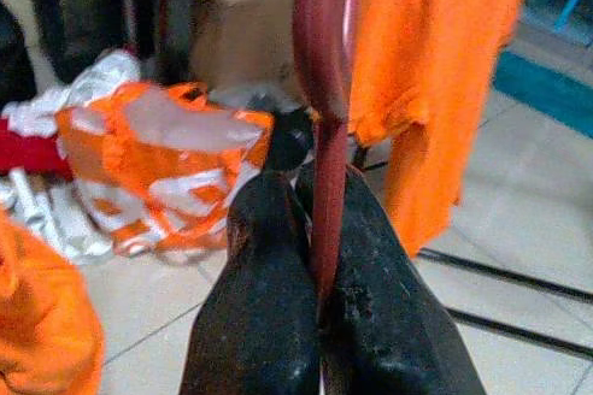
Q1. Camera directions only: what left/right, up/down and forward/back move takes the orange bag at <162, 159> to the ribbed orange fabric at <438, 15>? Give it in inches.
A1. Right 14.4 inches, up 6.5 inches, back 9.3 inches.

Q2. If the fingers spread to 7 inches, is the orange bag at <162, 159> narrow enough for them?
A2. No.

